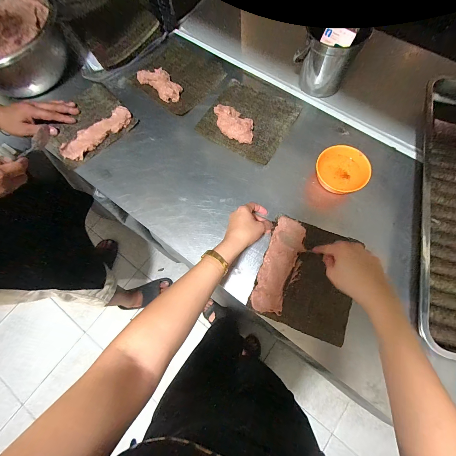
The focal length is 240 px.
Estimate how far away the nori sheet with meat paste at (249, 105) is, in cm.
57.1
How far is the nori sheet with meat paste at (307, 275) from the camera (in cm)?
45.9
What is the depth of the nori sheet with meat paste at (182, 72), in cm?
62.8
